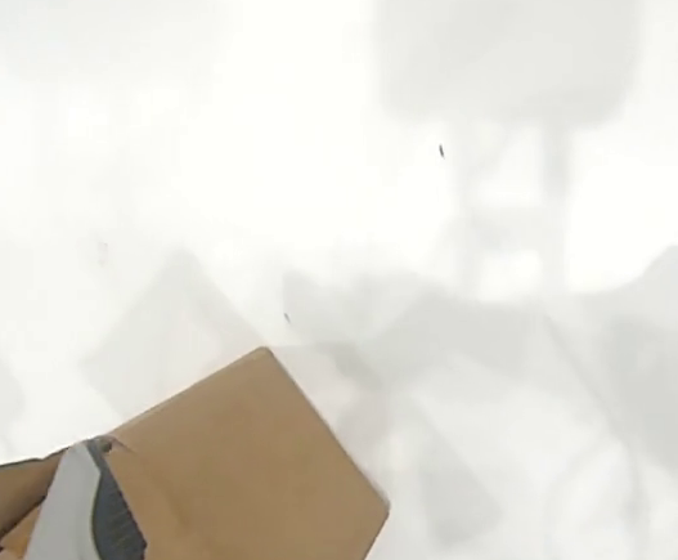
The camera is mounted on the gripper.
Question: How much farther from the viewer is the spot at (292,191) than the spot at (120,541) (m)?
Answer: Something like 0.099 m.

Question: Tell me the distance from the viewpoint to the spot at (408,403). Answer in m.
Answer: I'd estimate 0.197 m.

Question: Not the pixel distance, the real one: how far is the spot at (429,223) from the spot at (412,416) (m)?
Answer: Best guess: 0.062 m.

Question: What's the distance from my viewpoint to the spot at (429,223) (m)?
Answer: Estimated at 0.184 m.

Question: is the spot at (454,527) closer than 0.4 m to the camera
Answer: yep

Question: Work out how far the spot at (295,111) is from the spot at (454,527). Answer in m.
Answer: It's about 0.143 m.

